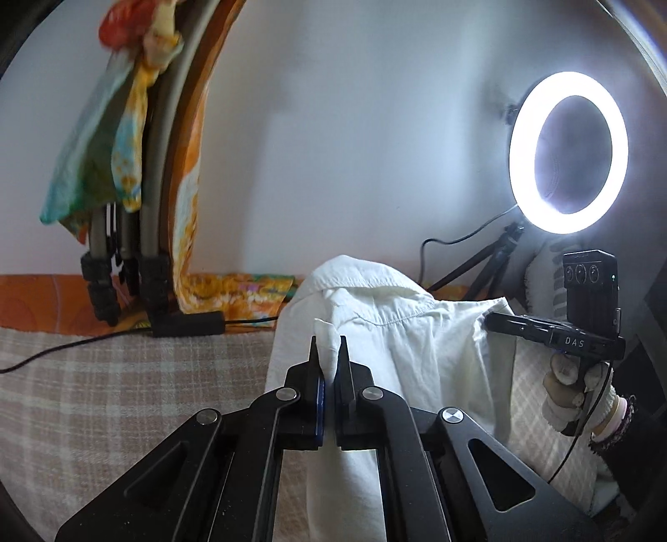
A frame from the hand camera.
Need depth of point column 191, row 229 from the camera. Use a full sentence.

The distance between the lens and point column 191, row 229 is 201 mm.

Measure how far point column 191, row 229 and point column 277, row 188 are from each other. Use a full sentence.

In the real scene, point column 191, row 229 and point column 277, row 188 are separated by 100 mm, point to point.

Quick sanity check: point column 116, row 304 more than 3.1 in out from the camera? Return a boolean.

true

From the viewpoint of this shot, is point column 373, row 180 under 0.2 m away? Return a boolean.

false

